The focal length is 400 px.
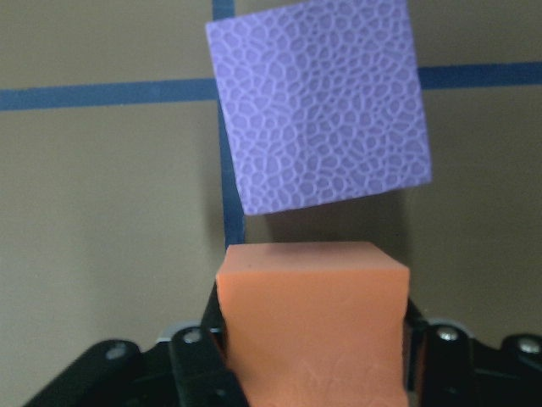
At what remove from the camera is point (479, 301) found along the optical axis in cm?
19.0

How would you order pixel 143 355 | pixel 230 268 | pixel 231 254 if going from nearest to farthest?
pixel 143 355 → pixel 230 268 → pixel 231 254

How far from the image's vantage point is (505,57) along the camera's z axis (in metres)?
0.175

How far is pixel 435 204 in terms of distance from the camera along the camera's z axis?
18.5 centimetres

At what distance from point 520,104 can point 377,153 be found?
0.335 ft

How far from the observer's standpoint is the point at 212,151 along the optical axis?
0.185 metres

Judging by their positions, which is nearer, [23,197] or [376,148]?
[376,148]

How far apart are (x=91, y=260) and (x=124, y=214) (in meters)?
0.029

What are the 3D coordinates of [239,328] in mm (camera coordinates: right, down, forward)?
(-12, 39, 124)

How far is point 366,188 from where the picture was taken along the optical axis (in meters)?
0.121

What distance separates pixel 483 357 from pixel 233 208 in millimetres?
119

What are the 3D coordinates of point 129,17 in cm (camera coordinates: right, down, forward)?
(-6.7, -8.3, 17.8)

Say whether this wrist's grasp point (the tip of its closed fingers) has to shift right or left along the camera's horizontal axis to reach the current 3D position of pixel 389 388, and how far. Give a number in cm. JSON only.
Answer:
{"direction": "right", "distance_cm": 2.4}

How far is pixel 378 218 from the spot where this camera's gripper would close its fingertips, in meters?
0.055

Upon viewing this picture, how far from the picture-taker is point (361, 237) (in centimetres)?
18.8

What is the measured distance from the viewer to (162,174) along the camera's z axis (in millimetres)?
188

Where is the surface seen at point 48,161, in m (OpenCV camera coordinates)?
(-0.109, -0.019, 0.189)

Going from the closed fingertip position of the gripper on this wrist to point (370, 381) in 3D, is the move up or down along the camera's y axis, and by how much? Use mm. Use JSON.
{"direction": "down", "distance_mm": 18}

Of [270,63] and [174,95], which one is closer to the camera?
[270,63]

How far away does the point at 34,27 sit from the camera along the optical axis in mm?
181

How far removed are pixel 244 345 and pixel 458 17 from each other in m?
0.162

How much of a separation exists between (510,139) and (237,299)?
0.143 meters

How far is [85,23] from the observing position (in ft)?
0.589

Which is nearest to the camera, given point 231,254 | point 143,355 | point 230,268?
point 143,355

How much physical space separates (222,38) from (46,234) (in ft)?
0.459

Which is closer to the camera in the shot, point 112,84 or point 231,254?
point 231,254

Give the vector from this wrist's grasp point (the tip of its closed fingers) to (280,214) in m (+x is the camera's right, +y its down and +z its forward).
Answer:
(-0.010, -0.033, 0.029)
